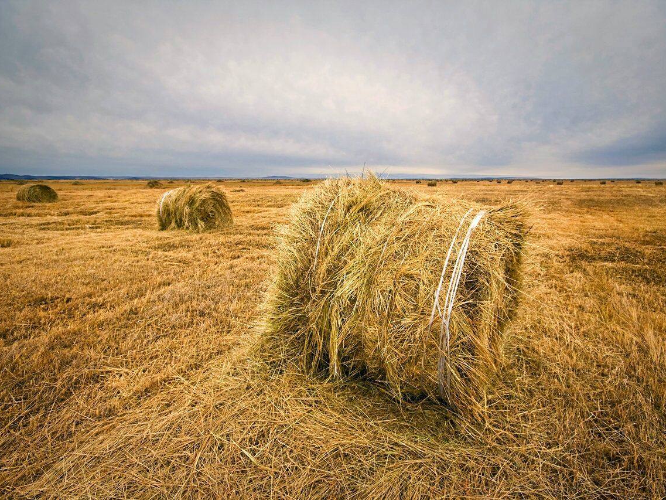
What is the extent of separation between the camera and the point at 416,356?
102 inches

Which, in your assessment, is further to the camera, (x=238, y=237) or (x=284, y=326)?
(x=238, y=237)

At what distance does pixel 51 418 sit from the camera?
108 inches

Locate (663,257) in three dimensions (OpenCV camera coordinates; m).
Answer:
(7.43, 0.16, 6.72)

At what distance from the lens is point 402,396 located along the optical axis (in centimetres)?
289

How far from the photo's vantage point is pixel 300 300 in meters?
3.38

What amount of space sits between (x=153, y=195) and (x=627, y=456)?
91.1ft

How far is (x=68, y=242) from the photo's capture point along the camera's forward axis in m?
8.70

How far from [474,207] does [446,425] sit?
2.05 meters

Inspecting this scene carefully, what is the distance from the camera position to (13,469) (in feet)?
7.50

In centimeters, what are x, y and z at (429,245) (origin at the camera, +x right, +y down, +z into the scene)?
(84, -4, 267)

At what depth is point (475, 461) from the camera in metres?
2.28

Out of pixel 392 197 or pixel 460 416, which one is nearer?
pixel 460 416

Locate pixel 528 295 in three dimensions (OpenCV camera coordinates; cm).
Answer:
(185, 43, 287)

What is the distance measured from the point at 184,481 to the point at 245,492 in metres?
0.44

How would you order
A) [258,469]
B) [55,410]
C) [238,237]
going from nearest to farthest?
[258,469]
[55,410]
[238,237]

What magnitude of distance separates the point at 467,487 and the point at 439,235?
1873mm

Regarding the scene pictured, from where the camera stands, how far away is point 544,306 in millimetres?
4232

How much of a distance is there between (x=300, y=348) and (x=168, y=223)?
388 inches

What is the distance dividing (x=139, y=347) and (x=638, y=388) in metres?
5.26

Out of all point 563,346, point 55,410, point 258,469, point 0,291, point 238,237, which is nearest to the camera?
point 258,469

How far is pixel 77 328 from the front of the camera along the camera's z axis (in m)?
4.08

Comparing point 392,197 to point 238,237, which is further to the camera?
point 238,237
